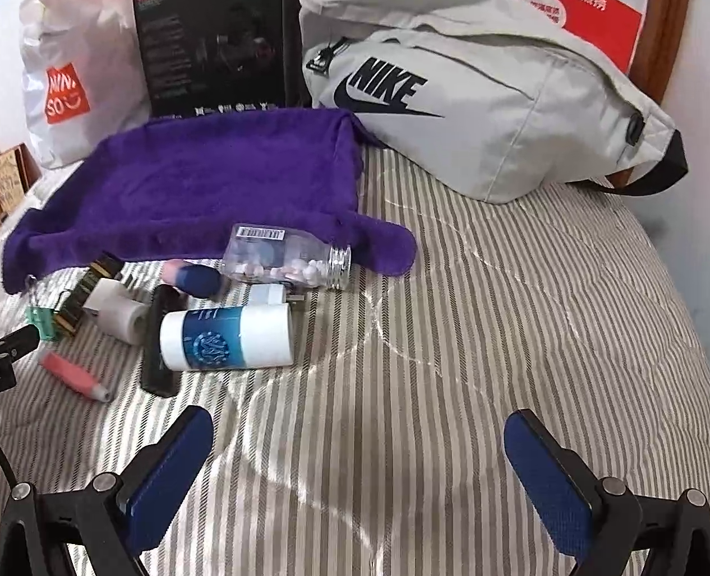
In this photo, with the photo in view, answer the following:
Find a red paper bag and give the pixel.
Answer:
[576,3]

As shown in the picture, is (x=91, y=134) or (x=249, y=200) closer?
(x=249, y=200)

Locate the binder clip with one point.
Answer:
(43, 320)

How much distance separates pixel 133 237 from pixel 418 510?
268 millimetres

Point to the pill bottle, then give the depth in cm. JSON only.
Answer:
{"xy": [284, 261], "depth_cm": 21.2}

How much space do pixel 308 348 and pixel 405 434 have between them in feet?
0.252

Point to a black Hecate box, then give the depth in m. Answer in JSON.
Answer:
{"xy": [217, 37], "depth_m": 0.329}

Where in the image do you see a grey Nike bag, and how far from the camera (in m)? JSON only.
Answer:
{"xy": [475, 93], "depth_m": 0.245}

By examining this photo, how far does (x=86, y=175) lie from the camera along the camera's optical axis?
30.9 centimetres

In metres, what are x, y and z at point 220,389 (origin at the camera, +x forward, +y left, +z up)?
(0.184, 0.079, -0.058)

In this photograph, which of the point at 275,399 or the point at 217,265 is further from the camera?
the point at 217,265

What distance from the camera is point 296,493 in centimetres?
14.9

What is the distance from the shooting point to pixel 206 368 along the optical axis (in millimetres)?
181

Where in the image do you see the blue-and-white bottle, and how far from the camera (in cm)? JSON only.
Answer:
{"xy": [225, 337], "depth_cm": 17.2}

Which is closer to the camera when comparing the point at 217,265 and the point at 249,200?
the point at 217,265

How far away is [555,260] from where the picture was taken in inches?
10.53

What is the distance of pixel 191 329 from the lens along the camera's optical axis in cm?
17.1

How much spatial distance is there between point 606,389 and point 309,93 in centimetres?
46.4

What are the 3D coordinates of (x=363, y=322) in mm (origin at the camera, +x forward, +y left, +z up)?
(219, -6, -22)

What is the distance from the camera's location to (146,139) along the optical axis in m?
0.350

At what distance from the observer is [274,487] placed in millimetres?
150

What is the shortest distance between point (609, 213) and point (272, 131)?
0.414 metres

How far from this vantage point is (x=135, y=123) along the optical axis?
39.8 cm
